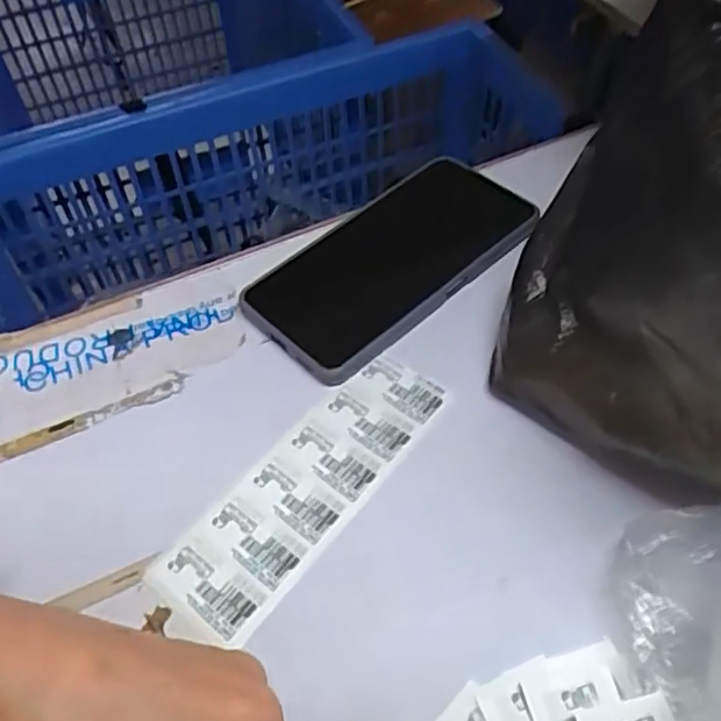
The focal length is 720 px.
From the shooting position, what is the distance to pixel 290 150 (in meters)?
1.131

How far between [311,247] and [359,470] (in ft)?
0.456

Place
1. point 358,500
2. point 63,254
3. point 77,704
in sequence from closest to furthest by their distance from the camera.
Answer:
point 77,704 < point 358,500 < point 63,254

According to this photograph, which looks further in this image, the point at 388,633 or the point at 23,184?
the point at 23,184

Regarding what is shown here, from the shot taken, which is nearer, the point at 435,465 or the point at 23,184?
the point at 435,465

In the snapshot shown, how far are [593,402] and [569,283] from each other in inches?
2.09

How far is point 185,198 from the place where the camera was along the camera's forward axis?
3.488 ft

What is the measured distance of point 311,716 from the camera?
0.266 meters

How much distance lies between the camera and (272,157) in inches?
44.84

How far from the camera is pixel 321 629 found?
0.929 ft

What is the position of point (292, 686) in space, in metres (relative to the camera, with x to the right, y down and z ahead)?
(-0.026, 0.124, 0.271)

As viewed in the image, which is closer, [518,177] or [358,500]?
[358,500]

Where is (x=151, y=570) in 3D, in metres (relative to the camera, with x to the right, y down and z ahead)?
(-0.088, 0.089, 0.302)

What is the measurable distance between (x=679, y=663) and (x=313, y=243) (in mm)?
267

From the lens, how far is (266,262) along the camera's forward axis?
396 mm

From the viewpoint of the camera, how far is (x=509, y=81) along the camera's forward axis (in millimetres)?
1121

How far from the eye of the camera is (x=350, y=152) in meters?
1.176

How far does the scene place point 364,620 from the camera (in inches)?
11.17

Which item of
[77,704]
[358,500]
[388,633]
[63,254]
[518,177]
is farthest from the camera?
[63,254]

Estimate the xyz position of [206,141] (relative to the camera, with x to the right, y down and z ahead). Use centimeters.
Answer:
(-22.2, -31.5, 102.9)

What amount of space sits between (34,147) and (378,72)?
19.51 inches

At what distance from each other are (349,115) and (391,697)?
0.980 m

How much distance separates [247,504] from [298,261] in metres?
0.145
